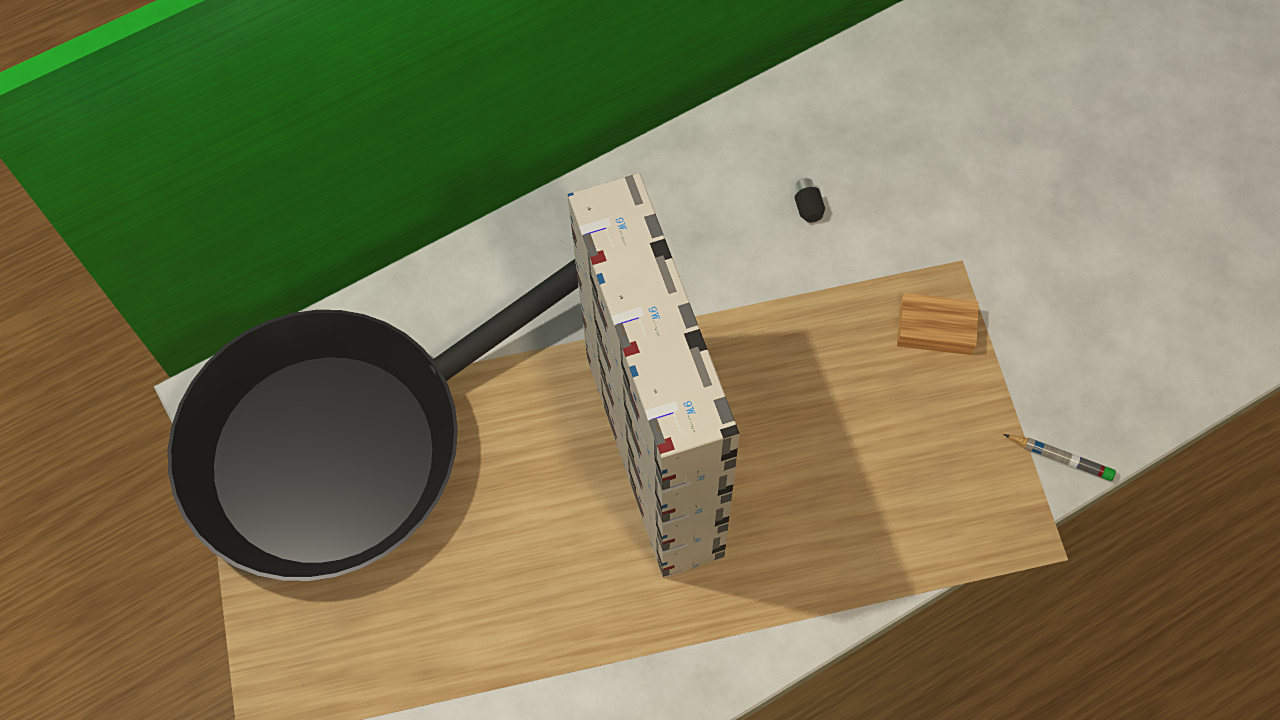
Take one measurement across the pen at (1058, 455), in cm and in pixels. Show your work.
True size ≈ 9.7 cm
Opposite edges: (1003, 434), (1114, 476)
Size in the image = √((1114 − 1003)² + (476 − 434)²) = 119 px
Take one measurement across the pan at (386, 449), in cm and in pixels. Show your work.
True size ≈ 20.4 cm
Opposite edges: (361, 314), (404, 541)
Size in the image = √((404 − 361)² + (541 − 314)²) = 231 px
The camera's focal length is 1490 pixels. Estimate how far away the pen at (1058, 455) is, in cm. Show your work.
Distance = focal length × true size / size in the image = 1490 × 9.7 / 119 = 121.5 cm
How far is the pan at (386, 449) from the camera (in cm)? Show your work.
Distance = focal length × true size / size in the image = 1490 × 20.4 / 231 = 131.6 cm
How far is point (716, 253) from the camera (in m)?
1.35
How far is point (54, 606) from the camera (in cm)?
207.9
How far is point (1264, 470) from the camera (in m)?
2.13
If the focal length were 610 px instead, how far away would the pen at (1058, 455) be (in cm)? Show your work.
Distance = focal length × true size / size in the image = 610 × 9.7 / 119 = 49.7 cm
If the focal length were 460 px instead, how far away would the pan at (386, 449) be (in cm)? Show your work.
Distance = focal length × true size / size in the image = 460 × 20.4 / 231 = 40.6 cm
